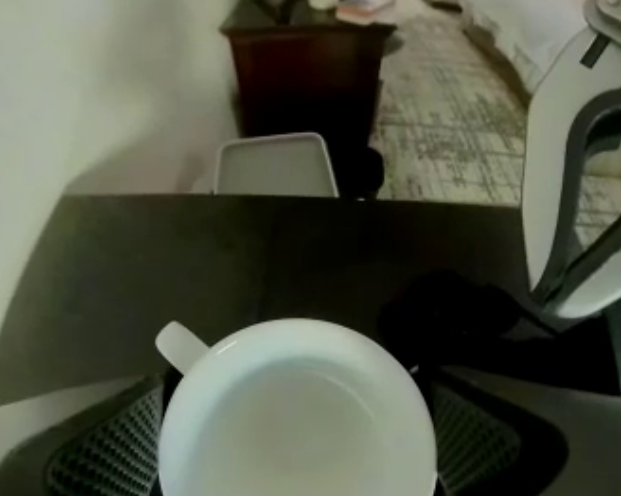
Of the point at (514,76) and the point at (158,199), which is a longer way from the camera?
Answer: The point at (514,76)
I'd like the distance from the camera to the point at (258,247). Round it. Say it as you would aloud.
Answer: Twenty-two centimetres
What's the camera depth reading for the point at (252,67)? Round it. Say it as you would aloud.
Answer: Seventy-nine centimetres
